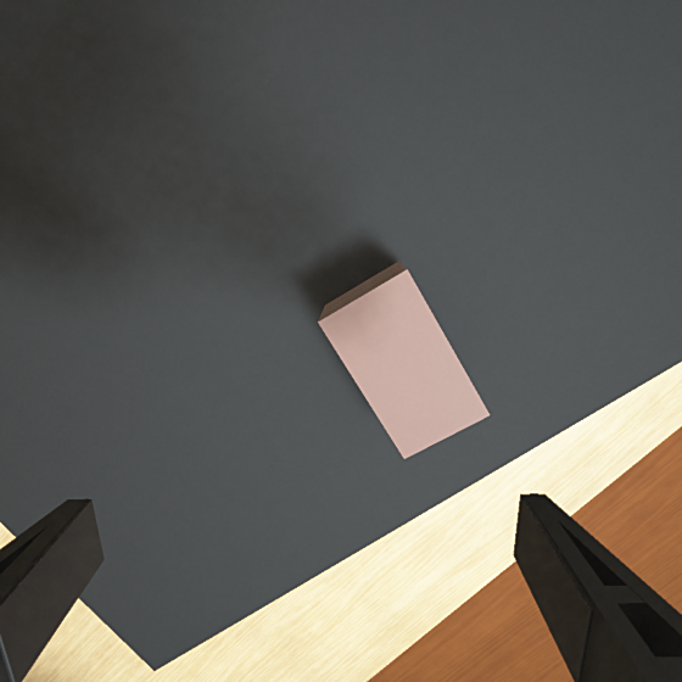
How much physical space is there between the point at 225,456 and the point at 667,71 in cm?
30.1

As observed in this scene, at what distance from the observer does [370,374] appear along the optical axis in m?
0.208

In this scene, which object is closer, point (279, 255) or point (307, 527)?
point (279, 255)

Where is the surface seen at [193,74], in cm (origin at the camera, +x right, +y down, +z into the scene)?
(-7.1, -12.9, 21.7)

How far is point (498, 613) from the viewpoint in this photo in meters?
1.066

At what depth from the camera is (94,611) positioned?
12.00 inches

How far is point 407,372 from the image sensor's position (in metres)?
0.207

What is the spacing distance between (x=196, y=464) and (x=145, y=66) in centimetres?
21.5

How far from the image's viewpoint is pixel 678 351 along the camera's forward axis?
9.53 inches

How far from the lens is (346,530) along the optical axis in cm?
28.0

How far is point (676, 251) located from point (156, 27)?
278mm

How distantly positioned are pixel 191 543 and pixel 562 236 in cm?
28.3

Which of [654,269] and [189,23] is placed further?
[654,269]

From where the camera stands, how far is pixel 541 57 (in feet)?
0.685

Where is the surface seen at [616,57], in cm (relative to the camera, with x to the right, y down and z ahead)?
(12.8, -13.1, 20.8)

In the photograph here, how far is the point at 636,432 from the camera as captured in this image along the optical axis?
25.5 cm
